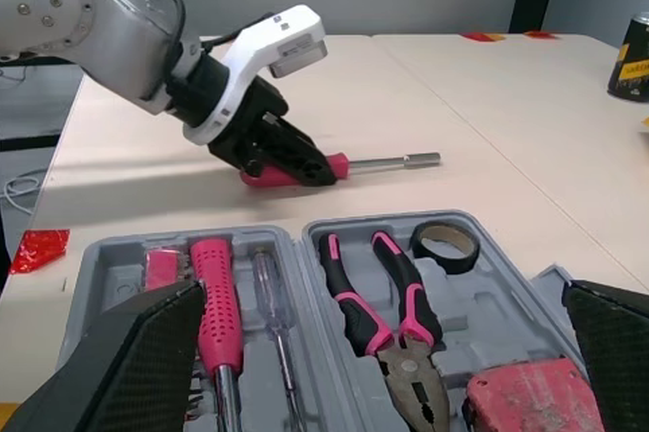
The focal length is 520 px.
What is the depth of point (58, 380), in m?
0.065
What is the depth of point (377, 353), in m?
0.259
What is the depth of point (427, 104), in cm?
57.7
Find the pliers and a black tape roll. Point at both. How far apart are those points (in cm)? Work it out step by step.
Pliers: at (415, 385), depth ≈ 24.3 cm
Black tape roll: at (461, 237), depth ≈ 34.8 cm
Gap in the image plane ≈ 8.4 cm
Depth gap = 34.8 − 24.3 = 10.5 cm
Straight-line distance = √(gap in the image plane² + depth gap²) = √(8.4² + 10.5²) = 13.4 cm
